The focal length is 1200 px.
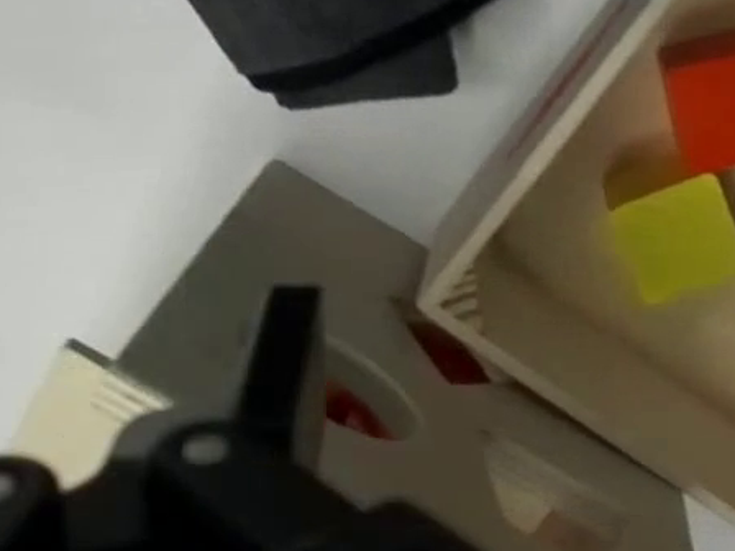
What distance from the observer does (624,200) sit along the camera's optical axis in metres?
0.326

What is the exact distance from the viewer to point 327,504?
10.6 centimetres

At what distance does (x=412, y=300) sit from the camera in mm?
329

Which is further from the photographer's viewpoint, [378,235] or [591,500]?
[378,235]

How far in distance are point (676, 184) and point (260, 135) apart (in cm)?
12.2

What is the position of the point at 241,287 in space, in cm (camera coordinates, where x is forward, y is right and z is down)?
(28.8, -3.0, 0.3)

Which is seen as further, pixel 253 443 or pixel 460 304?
pixel 460 304

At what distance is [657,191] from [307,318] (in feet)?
0.647

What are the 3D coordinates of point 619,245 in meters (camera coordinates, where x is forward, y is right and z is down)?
(0.348, 0.074, -0.009)

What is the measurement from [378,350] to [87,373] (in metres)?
0.077

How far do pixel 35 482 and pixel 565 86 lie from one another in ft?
0.721

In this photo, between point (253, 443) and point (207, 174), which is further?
point (207, 174)

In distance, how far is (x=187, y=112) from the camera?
0.356 metres

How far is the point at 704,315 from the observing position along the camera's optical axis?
1.161ft

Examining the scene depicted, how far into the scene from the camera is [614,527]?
0.304 meters

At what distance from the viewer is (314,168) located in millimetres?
357

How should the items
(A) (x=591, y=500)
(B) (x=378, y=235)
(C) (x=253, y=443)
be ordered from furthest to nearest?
1. (B) (x=378, y=235)
2. (A) (x=591, y=500)
3. (C) (x=253, y=443)

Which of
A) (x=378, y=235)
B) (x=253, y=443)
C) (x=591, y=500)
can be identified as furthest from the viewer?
(x=378, y=235)

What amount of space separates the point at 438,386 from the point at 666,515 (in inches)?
2.93

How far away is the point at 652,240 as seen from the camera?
326mm

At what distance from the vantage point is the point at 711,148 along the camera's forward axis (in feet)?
1.008

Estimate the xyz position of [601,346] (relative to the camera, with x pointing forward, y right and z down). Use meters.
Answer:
(0.348, 0.068, 0.021)

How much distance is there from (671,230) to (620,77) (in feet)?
0.148
